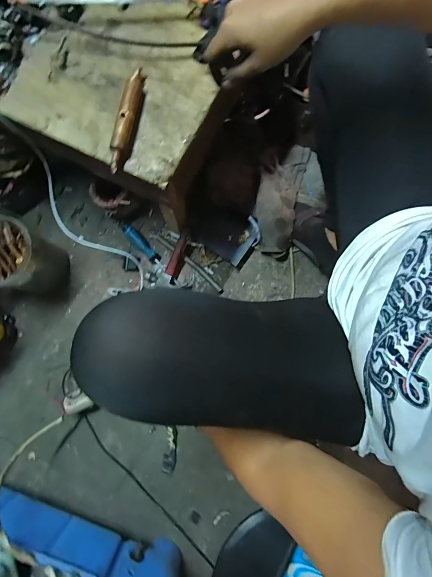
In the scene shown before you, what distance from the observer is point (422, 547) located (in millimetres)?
190

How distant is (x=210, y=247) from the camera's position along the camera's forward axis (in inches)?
28.85

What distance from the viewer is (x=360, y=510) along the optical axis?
0.250 metres

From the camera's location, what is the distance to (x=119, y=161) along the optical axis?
40.6cm

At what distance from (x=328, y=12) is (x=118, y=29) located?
346 mm

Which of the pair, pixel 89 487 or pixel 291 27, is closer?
pixel 291 27

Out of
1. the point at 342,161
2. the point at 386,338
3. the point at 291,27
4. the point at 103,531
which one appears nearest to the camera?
the point at 386,338

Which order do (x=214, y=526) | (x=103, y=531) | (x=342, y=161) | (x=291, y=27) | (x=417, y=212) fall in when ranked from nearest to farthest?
1. (x=291, y=27)
2. (x=417, y=212)
3. (x=342, y=161)
4. (x=103, y=531)
5. (x=214, y=526)

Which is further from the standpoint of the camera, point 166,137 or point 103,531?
point 103,531

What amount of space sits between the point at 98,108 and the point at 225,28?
22.5cm

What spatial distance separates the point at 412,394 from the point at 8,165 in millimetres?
791

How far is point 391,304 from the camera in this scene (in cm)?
28.2

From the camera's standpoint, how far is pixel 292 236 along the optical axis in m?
0.709

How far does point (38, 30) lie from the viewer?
0.435 meters

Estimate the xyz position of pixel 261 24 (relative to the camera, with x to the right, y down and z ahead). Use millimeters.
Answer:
(46, -267, 291)

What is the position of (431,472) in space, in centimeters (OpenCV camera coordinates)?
(12.8, 10.8, 19.0)

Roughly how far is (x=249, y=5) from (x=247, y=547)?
0.884m

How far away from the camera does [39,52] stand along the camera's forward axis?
0.437 m

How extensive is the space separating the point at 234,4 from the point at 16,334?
745mm

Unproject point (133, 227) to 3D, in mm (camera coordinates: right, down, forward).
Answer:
(-206, -157, 733)

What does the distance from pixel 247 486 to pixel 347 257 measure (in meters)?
0.315

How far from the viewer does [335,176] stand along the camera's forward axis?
551 millimetres
